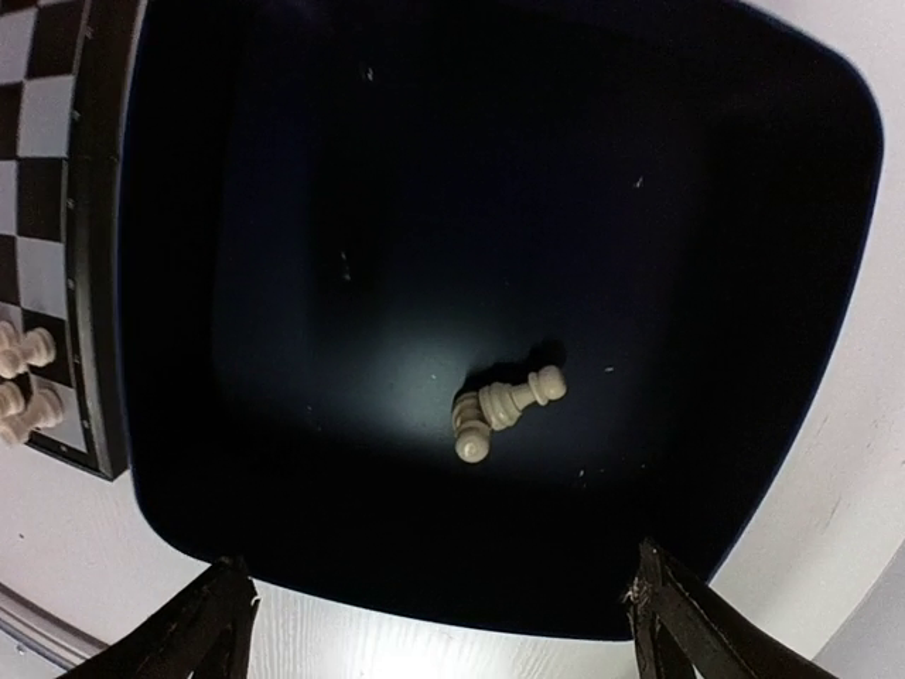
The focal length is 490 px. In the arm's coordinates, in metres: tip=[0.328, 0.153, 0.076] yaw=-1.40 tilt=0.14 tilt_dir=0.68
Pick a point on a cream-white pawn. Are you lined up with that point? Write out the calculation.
Cream-white pawn: at (504, 402)
Spot straight below the gripper: (451, 442)
Offset right in the image ≈ 0.017 m
Offset up in the image ≈ 0.010 m
Image right, in the arm's axes = (cos(yaw), sin(yaw)) = (cos(-1.40), sin(-1.40)) = (0.170, -0.985)
Image up, in the arm's axes = (-sin(yaw), cos(yaw)) = (0.985, 0.170)
Move = offset right · image right + offset up · image up = 0.017 · (0.170, -0.985) + 0.010 · (0.985, 0.170) = (0.013, -0.015) m
Goal = tip + move = (0.328, 0.153) + (0.013, -0.015) = (0.341, 0.138) m
Distance to move = √(0.013² + (-0.015)²) = 0.01985 m
Lined up (within 0.02 m)? 0.01985 < 0.02, so yes
